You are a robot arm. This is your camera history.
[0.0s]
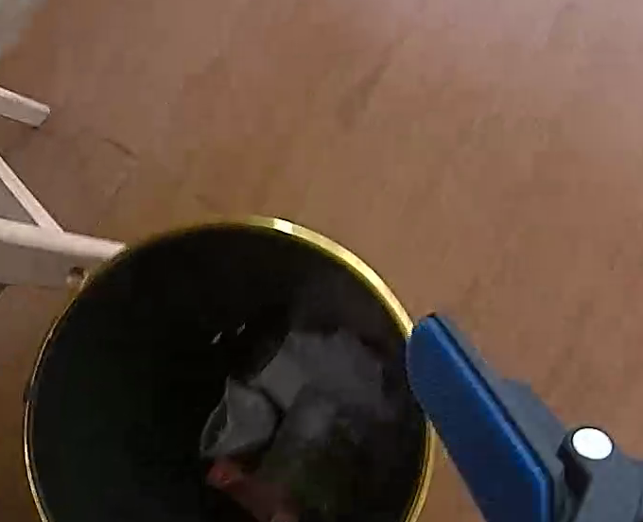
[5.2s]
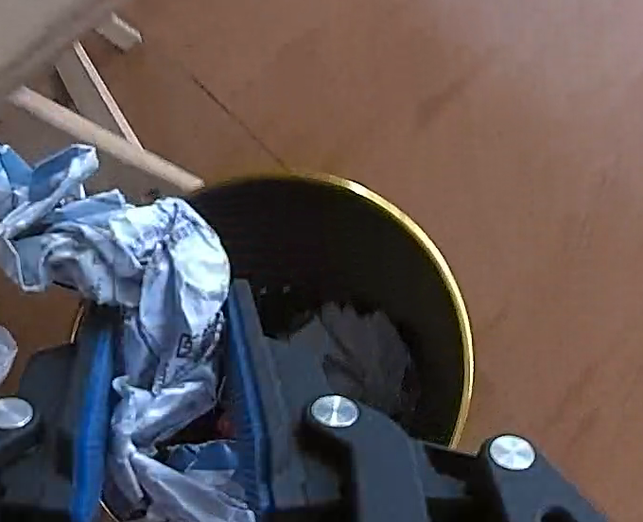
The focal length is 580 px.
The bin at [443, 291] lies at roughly 34.2 centimeters from the camera.
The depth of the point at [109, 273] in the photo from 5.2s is 10.3 centimeters.
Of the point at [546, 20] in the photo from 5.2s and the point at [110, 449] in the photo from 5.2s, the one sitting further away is the point at [546, 20] in the photo from 5.2s.
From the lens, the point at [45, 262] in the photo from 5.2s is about 9.9 centimeters away.
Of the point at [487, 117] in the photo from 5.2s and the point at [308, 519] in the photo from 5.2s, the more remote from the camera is the point at [487, 117] in the photo from 5.2s.
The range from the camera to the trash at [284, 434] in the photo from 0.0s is 51.2 centimeters.
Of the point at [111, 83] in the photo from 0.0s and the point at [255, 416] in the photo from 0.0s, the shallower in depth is the point at [255, 416] in the photo from 0.0s.
